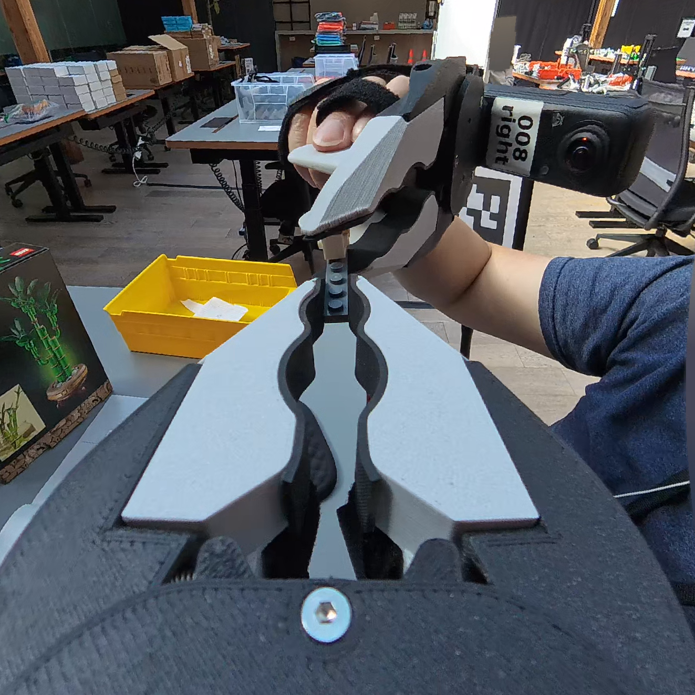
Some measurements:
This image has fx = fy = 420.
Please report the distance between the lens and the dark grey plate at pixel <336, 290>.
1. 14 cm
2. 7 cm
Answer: 1
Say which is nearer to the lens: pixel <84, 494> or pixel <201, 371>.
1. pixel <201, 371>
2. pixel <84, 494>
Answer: 2
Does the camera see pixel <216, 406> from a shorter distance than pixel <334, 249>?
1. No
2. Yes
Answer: 2
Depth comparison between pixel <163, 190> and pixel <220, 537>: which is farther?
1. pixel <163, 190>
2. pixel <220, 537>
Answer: 1
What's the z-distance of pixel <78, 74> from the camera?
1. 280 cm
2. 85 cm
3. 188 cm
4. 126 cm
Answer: 1
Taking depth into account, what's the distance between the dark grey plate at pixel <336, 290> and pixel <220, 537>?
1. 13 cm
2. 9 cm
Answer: 2
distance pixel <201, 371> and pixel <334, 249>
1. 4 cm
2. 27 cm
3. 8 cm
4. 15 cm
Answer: 3
